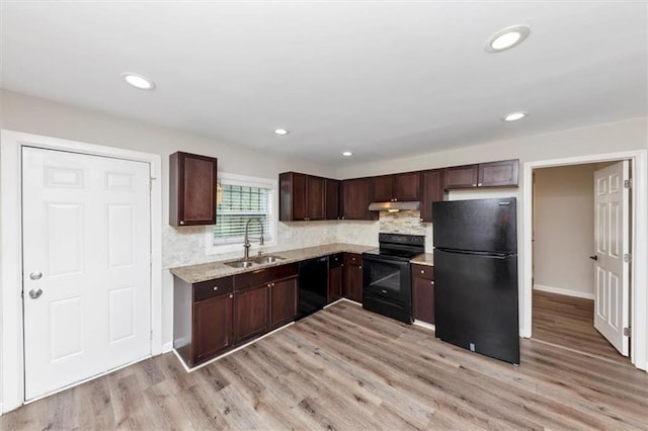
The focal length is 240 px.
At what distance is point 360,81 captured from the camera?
1.71m

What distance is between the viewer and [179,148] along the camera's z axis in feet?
9.05

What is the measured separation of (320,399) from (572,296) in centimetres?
488

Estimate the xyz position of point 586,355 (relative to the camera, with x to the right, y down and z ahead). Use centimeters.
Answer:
(277, 148, 256)

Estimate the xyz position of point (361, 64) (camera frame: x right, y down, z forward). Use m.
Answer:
(0.24, -0.94, 1.51)

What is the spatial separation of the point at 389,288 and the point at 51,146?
390 centimetres

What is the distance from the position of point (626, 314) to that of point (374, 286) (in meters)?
2.64

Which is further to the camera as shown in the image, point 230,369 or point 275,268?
point 275,268

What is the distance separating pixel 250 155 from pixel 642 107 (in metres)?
4.05

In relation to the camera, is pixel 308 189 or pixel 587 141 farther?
pixel 308 189

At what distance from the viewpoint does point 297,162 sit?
13.6 ft

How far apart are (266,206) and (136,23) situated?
8.99 feet

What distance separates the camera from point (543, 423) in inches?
69.0

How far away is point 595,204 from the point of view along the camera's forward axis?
315cm

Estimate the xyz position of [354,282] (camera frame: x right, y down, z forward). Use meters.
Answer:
(0.51, 1.12, 4.04)

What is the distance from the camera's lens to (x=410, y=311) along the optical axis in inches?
129

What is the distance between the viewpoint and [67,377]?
2.10m

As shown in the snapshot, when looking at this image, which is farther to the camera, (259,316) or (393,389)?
(259,316)

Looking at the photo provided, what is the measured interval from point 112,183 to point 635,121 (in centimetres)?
508

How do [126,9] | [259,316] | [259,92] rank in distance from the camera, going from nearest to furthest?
[126,9], [259,92], [259,316]

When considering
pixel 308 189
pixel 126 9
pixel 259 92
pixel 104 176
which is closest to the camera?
pixel 126 9

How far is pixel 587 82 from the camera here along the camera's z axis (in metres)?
1.71

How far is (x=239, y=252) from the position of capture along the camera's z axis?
3.36 meters
